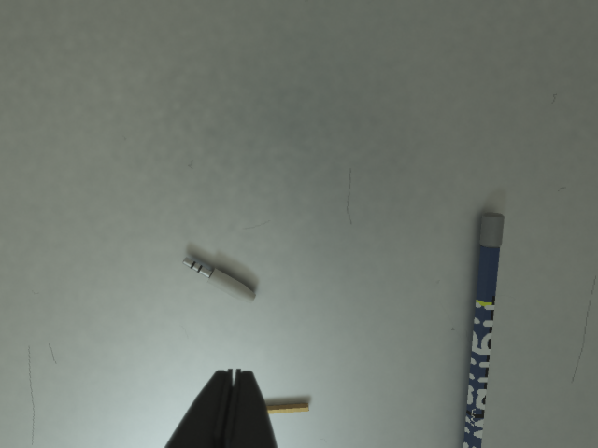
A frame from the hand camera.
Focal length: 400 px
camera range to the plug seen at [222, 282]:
7.0 in
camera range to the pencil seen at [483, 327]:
7.3 in
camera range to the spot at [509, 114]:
7.0 in
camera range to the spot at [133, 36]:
6.4 in
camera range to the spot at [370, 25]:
6.6 in
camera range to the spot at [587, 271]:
7.6 in
